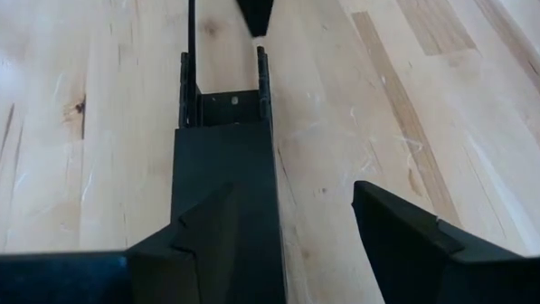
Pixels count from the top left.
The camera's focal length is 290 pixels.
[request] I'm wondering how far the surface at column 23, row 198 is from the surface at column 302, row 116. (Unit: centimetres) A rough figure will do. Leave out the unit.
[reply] 19
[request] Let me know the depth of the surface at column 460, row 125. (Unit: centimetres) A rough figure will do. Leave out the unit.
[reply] 20
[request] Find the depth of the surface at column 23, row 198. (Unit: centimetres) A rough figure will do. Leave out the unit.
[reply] 19
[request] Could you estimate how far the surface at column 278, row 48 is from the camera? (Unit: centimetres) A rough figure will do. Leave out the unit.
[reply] 24
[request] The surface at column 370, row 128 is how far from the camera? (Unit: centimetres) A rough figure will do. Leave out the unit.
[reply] 21
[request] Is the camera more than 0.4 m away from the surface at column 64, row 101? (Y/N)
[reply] N
